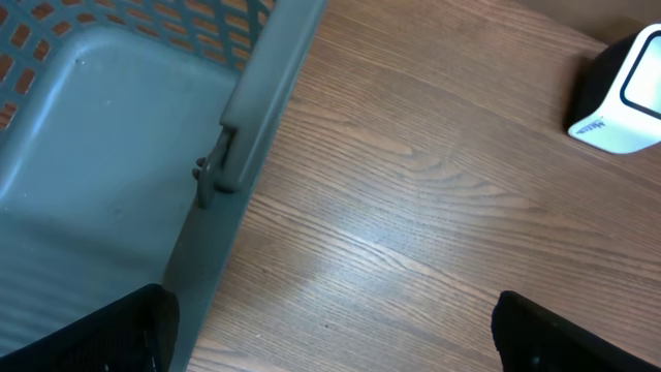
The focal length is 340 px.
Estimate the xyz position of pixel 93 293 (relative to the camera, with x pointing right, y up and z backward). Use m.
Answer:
(-0.245, -0.110, -0.342)

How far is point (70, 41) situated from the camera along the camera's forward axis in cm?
36.7

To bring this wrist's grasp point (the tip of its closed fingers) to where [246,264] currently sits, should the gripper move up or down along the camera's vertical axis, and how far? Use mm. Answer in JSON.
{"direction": "down", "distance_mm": 50}

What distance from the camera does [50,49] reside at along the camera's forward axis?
35.2 centimetres

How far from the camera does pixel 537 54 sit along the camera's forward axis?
44.4cm

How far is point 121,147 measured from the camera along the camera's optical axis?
0.37m

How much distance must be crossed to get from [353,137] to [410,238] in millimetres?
135

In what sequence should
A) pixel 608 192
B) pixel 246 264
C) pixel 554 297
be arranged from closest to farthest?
pixel 246 264, pixel 554 297, pixel 608 192

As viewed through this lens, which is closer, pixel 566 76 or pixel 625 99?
pixel 625 99

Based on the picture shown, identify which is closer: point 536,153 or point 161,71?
point 161,71

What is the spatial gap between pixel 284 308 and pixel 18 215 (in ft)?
0.96

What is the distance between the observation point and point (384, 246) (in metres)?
0.39

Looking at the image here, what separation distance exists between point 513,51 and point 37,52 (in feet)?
1.83

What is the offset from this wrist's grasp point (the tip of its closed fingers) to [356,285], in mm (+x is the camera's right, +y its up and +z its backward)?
(29, -77, -281)

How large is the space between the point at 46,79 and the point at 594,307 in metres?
0.68

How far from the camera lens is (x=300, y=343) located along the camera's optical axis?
0.36 meters

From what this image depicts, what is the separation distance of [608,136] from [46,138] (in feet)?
2.13

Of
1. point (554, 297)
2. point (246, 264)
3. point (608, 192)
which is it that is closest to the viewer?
point (246, 264)

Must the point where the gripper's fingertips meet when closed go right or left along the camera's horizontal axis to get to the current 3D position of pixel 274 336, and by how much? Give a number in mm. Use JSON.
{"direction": "left", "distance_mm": 61}

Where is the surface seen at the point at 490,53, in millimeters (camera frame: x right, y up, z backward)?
(208, 176, -437)

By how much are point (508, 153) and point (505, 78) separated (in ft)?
0.33

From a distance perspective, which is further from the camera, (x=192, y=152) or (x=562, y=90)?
(x=562, y=90)

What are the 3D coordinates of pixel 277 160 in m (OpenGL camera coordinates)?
(-0.062, 0.031, -0.385)

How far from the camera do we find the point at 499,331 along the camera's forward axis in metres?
0.09

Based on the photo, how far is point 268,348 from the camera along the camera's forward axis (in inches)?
14.06

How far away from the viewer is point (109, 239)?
1.154 feet

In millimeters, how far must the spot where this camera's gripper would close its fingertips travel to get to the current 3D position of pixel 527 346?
51
